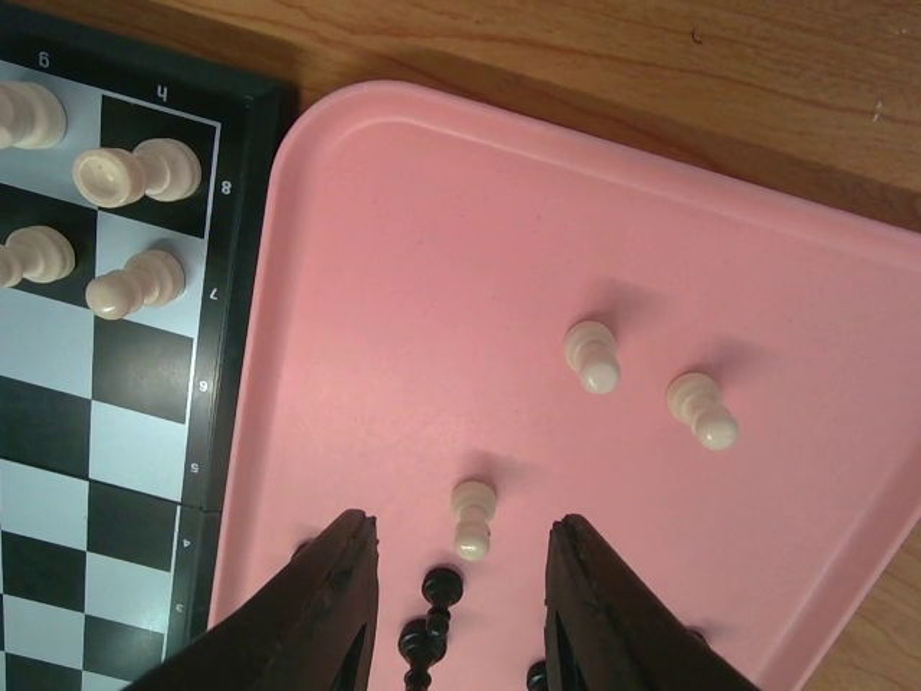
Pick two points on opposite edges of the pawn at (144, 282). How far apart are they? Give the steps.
Physical size ≈ 2.8 cm
Opposite edges: (91, 309), (179, 265)
Size in the image = sqrt((179 - 91)^2 + (309 - 265)^2) = 98 px
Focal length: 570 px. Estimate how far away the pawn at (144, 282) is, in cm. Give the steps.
Depth = focal length * physical size / size in the image = 570 * 2.8 / 98 = 16.3 cm
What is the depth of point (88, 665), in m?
0.226
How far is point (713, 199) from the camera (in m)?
0.159
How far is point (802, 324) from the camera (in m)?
0.171
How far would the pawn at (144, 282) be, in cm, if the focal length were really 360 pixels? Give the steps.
Depth = focal length * physical size / size in the image = 360 * 2.8 / 98 = 10.3 cm
